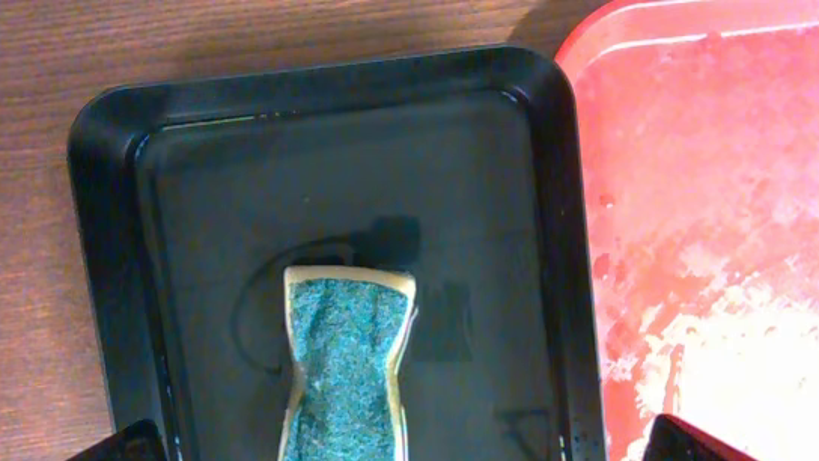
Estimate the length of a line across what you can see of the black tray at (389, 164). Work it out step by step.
Physical span ≈ 19.2 cm
Edge pixels: (100, 337), (588, 290)
Apparent span = √((588 − 100)² + (337 − 290)²) = 490 px
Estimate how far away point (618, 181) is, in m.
0.23
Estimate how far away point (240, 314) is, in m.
0.22
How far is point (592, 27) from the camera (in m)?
0.21
